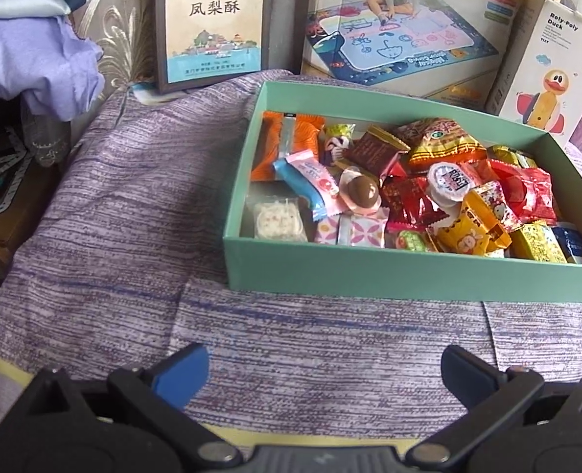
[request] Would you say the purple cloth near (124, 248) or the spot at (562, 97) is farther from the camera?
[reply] It's the spot at (562, 97).
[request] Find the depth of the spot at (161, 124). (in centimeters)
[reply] Looks like 39.9 cm.
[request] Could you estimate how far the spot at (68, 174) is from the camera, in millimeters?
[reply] Approximately 336 mm.
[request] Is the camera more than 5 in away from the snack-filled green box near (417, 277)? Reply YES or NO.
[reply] YES.
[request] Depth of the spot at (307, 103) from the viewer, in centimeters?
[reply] The depth is 40.2 cm.
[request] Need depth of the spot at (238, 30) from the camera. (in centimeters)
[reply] It's roughly 46.4 cm from the lens.
